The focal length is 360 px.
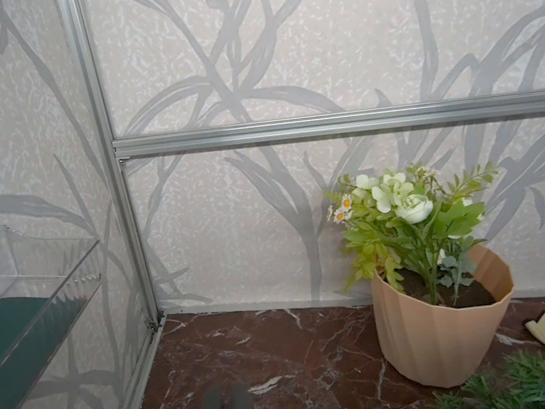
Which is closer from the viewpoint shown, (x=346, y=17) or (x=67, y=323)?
(x=67, y=323)

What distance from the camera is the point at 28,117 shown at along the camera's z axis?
455 mm

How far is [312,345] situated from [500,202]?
45.6cm

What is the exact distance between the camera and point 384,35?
634 millimetres

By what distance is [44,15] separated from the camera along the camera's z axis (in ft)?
1.65

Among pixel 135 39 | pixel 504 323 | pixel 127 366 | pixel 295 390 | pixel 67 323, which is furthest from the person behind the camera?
pixel 504 323

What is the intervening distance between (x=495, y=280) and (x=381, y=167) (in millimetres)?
253

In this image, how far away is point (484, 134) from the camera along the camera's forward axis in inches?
28.41

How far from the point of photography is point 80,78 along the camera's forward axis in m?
0.59

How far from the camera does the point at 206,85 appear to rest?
25.33 inches

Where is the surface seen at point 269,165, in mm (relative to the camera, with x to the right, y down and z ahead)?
(-12, -72, 719)

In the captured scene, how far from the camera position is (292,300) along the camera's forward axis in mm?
841

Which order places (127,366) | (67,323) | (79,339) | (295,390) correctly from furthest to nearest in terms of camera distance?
1. (127,366)
2. (295,390)
3. (79,339)
4. (67,323)

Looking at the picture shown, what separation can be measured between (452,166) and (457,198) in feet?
0.69

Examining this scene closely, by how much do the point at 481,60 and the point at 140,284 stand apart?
30.55 inches

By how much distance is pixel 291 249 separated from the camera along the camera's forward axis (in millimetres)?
806

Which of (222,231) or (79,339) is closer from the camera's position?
(79,339)

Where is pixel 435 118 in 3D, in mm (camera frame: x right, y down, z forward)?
(269, -138, 659)

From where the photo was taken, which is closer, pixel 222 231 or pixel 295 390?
pixel 295 390

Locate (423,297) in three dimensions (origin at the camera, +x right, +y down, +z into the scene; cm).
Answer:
(25.1, 14.9, 66.3)

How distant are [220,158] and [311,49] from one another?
0.813 feet

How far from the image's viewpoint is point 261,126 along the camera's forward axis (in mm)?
665

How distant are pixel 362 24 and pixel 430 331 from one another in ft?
1.53
